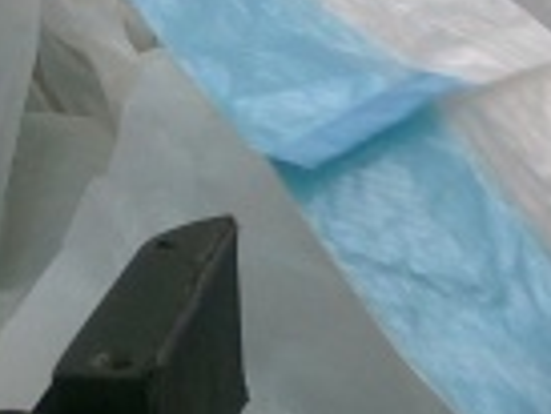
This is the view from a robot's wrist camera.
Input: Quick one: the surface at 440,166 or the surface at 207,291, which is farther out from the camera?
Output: the surface at 440,166
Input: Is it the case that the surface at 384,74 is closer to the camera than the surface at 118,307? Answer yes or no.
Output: no
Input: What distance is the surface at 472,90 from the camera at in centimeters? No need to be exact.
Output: ~13 centimeters
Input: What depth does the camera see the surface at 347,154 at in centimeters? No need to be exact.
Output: ~14 centimeters
